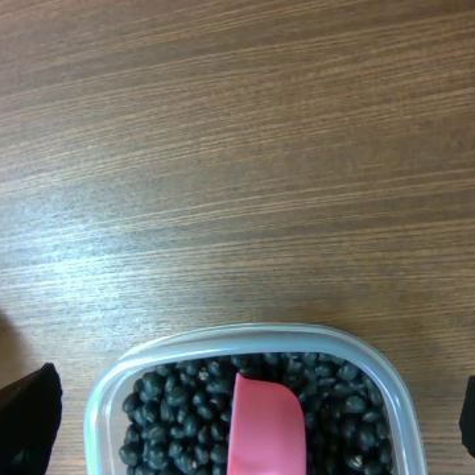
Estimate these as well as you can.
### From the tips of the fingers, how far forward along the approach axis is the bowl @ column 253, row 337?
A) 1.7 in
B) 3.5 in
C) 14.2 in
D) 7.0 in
B

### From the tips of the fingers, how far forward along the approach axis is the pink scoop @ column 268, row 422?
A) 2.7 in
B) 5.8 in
A

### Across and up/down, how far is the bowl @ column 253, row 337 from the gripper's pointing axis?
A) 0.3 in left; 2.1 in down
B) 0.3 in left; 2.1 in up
A

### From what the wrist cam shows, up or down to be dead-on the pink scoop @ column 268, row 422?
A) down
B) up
A

